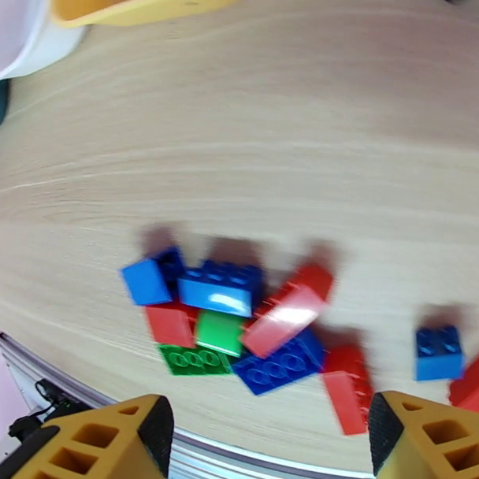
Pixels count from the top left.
<question>Is the yellow tray at x=72, y=13 closer to the left or right edge of the photo?</question>
<answer>left</answer>
<question>Does the yellow tray at x=72, y=13 come after or before the image centre in a left-to-right scan?</question>
<answer>before</answer>
